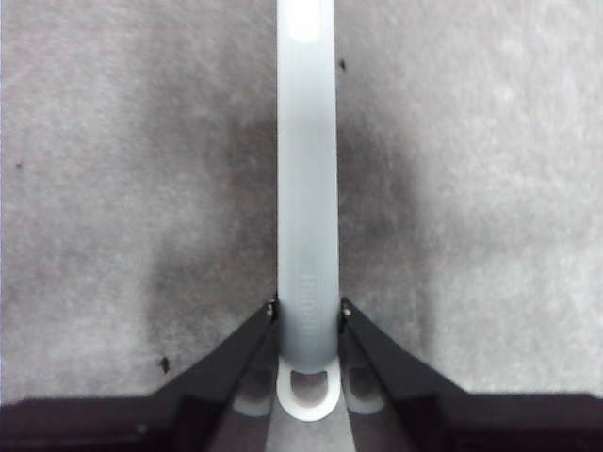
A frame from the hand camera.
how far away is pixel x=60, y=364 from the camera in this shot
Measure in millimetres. Roughly 131mm.
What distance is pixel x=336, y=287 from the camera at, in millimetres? It's about 121mm away.
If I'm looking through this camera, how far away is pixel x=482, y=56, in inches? 7.1in, roughly.
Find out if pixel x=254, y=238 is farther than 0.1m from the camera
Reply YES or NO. YES
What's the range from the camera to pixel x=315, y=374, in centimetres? It's about 12.3cm away.
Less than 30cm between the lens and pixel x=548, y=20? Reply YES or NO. YES
